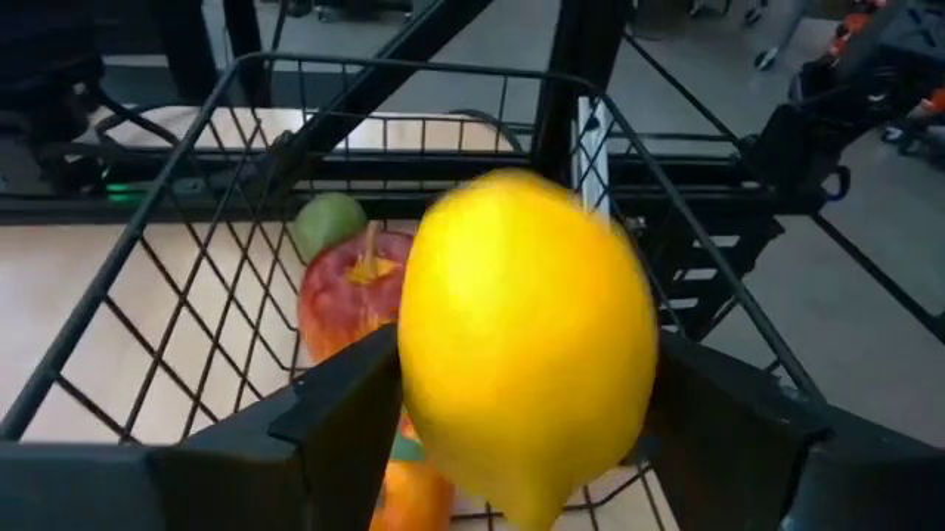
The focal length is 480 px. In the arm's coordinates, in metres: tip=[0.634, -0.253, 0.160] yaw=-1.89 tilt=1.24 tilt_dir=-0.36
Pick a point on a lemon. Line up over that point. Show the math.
Lemon: at (527, 347)
Where the gripper would land: (520, 353)
Gap right in the picture ≈ -0.005 m
Gap up in the picture ≈ -0.023 m
Picture right, in the arm's axes = (cos(yaw), sin(yaw)) = (cos(-1.89), sin(-1.89)) = (-0.314, -0.949)
Picture up, in the arm's axes = (-sin(yaw), cos(yaw)) = (0.949, -0.314)
Move = gap right × picture right + gap up × picture up = -0.005 × (-0.314, -0.949) + (-0.023) × (0.949, -0.314) = (-0.020, 0.012) m
Target = tip + move = (0.634, -0.253) + (-0.020, 0.012) = (0.614, -0.241) m
Length of the move = √((-0.020)² + 0.012²) = 0.023 m
Lined up before the move (within 0.02 m)? 0.023 ≥ 0.02, so no
